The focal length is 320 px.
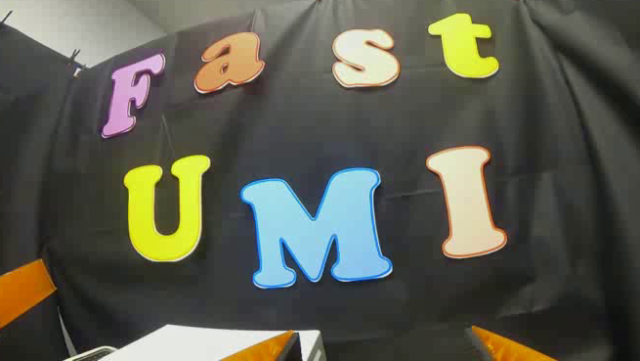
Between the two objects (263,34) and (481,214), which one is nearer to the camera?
(481,214)

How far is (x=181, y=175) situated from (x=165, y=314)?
44.8 centimetres

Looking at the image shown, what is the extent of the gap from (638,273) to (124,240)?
4.471ft

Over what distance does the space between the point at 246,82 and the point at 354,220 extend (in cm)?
52.4

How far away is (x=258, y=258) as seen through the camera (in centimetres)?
74.5

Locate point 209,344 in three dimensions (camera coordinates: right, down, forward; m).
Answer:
(-0.247, 0.370, 0.534)

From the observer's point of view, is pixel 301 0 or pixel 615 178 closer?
pixel 615 178

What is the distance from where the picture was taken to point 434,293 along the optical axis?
2.158ft

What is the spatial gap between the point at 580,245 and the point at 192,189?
3.354ft

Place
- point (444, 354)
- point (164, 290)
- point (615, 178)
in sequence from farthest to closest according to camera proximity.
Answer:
1. point (164, 290)
2. point (444, 354)
3. point (615, 178)

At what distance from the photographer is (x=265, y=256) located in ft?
2.44

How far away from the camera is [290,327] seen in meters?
0.70

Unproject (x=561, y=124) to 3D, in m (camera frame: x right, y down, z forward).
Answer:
(0.621, -0.185, 0.630)

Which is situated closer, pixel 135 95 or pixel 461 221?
pixel 461 221

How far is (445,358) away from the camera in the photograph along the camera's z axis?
0.61 metres

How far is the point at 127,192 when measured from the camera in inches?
32.42

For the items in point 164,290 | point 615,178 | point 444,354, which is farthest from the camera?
point 164,290

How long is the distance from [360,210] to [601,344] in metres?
0.78

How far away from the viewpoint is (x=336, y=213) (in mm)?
735

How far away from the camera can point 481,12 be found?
0.77 m

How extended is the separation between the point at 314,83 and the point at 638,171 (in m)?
0.85

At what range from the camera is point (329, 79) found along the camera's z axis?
2.635 feet

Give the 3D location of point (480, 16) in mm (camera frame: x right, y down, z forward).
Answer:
(471, -614, 771)
